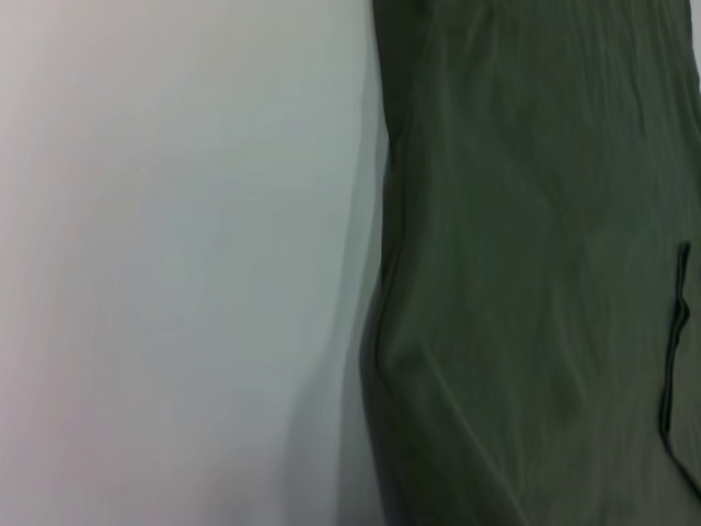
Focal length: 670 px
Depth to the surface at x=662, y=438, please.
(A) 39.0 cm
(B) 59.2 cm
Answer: A
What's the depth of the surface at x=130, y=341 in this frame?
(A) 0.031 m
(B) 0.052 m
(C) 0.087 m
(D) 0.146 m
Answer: D
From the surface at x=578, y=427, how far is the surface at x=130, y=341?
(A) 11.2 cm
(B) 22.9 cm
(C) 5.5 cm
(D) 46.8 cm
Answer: B
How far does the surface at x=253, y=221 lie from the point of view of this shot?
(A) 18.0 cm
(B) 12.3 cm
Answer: A
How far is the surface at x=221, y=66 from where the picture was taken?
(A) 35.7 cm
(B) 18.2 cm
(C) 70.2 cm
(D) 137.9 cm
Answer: B
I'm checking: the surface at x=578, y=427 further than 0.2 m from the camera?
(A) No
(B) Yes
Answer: B
